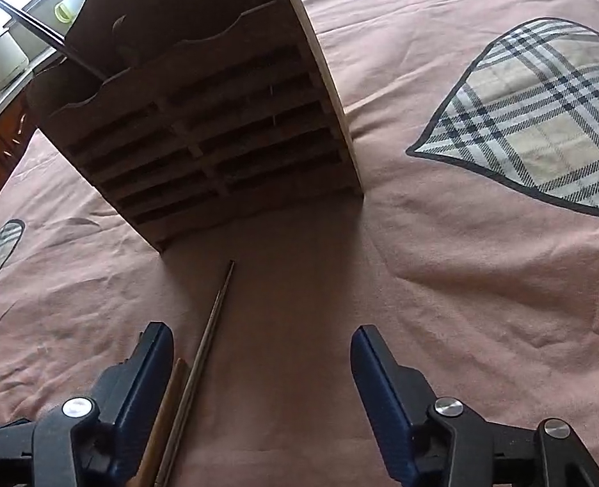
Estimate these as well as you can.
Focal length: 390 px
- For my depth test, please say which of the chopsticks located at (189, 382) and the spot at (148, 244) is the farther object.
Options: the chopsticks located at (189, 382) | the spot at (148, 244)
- the spot at (148, 244)
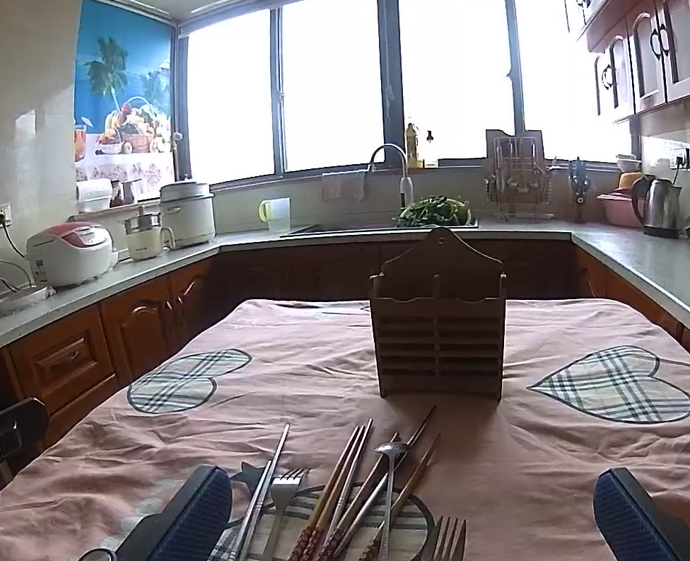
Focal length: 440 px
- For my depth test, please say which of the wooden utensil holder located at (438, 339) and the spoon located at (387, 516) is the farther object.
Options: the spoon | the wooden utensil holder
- the wooden utensil holder
